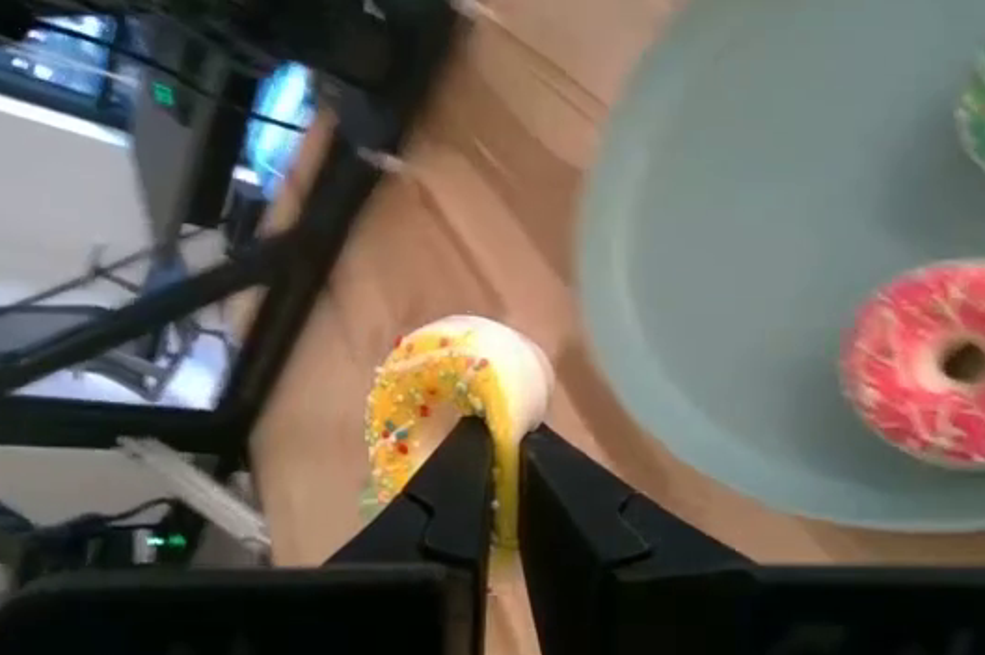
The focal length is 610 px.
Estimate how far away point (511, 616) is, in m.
0.267
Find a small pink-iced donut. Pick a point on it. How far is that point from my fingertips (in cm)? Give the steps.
Where the fingertips would meet: pixel (504, 440), depth: about 10.9 cm
Small pink-iced donut: pixel (935, 361), depth: about 13.9 cm
Forward = object depth - fingertip depth = 13.9 - 10.9 = 3.0 cm
Right of the fingertips: about 10.3 cm
Down from the fingertips: about -1.3 cm
Straight-line distance = sqrt(forward^2 + right^2 + down^2) = sqrt(3.0^2 + 10.3^2 + (-1.3)^2) = 10.8 cm
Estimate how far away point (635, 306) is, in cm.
22.8
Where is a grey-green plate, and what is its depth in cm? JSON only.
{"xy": [786, 183], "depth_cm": 19.1}
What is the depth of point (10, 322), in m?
0.483
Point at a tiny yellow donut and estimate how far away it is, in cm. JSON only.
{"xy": [464, 369], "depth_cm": 10.6}
